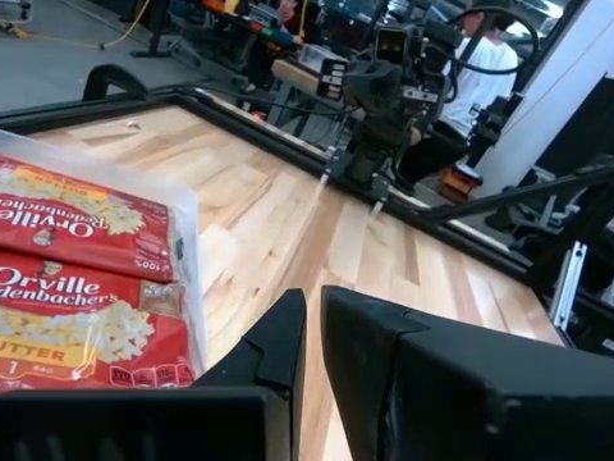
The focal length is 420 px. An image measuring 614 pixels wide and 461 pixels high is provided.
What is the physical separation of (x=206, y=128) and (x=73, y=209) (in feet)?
1.66

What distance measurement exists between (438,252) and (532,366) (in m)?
0.71

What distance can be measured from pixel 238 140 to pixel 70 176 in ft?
1.57

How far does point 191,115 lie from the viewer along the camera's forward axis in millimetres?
756

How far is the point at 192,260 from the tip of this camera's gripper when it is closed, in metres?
0.20

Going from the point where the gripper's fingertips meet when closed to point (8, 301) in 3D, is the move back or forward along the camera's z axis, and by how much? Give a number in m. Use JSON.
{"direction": "forward", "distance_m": 0.071}

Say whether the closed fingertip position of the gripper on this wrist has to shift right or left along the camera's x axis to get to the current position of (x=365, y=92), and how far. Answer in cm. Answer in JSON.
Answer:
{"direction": "right", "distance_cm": 7.9}

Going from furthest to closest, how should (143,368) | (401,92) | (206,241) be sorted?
(401,92) > (206,241) > (143,368)

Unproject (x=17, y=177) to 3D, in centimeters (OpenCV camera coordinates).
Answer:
(-19.4, -3.6, 26.0)

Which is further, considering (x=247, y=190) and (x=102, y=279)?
(x=247, y=190)

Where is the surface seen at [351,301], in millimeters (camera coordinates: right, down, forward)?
(9, 15, 90)

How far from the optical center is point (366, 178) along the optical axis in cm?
74.7

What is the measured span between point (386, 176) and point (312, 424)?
1.855 feet

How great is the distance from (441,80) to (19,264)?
0.58 meters

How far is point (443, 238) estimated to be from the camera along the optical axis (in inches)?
31.31

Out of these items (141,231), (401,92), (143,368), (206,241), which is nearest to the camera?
(143,368)

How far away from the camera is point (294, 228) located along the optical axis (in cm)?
55.9

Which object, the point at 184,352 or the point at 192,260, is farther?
the point at 192,260

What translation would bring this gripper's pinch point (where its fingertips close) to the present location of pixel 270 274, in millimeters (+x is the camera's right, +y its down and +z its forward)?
(-40, 27, 329)

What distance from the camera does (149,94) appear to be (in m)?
0.66

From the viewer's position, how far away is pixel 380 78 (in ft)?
1.88

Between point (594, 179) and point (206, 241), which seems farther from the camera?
point (594, 179)

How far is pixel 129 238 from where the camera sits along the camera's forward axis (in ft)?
0.88

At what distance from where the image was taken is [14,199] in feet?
0.78

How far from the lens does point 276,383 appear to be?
0.06 m

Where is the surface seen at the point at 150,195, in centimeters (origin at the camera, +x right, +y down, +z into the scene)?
(-13.6, -3.1, 34.9)

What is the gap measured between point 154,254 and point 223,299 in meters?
0.12
